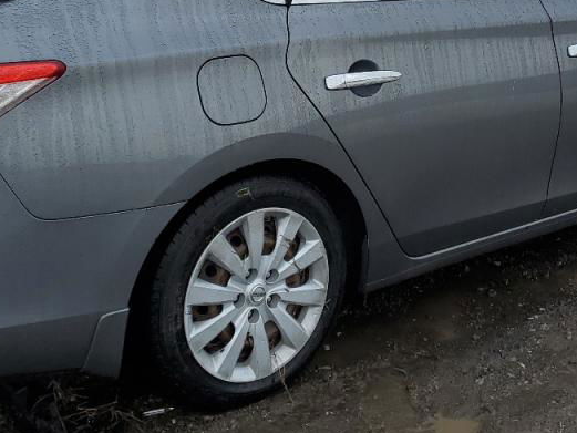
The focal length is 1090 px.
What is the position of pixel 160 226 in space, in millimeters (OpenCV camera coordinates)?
(-328, 23, 2822)

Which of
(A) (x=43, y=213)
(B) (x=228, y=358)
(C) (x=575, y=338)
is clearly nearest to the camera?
(A) (x=43, y=213)

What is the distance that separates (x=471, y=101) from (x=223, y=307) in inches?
40.0

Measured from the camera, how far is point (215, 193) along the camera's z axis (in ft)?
9.62

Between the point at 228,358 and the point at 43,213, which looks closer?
the point at 43,213

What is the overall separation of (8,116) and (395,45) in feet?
3.95

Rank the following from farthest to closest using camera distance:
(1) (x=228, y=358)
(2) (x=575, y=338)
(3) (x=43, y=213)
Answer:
(2) (x=575, y=338) → (1) (x=228, y=358) → (3) (x=43, y=213)

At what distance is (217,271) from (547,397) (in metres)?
1.08

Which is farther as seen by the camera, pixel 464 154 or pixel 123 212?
pixel 464 154

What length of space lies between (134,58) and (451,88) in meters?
1.08

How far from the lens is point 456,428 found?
10.4 ft

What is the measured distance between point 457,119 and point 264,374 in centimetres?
97

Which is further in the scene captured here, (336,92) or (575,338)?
(575,338)

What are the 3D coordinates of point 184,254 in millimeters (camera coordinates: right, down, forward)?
(-272, 96, 2895)

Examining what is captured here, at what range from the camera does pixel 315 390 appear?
3.36m

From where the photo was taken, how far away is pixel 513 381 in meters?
3.42

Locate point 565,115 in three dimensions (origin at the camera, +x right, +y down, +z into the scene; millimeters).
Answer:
(941, -342, 3685)

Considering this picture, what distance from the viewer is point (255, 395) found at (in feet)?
10.6

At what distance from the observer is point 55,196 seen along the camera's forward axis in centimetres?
265

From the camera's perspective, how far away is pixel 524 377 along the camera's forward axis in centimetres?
344

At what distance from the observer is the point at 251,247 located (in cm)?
305

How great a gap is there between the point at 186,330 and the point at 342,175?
621 mm

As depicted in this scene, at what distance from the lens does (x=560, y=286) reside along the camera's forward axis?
4.08m
